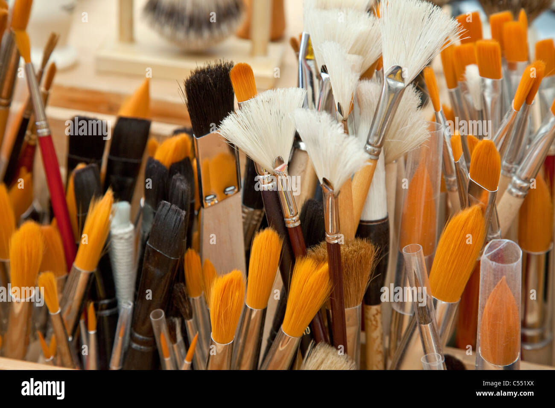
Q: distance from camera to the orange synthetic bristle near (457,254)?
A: About 38.8 cm from the camera.
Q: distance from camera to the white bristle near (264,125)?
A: About 37.8 cm from the camera.
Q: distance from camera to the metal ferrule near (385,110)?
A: About 38.6 cm from the camera.
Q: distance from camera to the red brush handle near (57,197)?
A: About 46.8 cm from the camera.
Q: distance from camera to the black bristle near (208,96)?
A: About 41.2 cm from the camera.
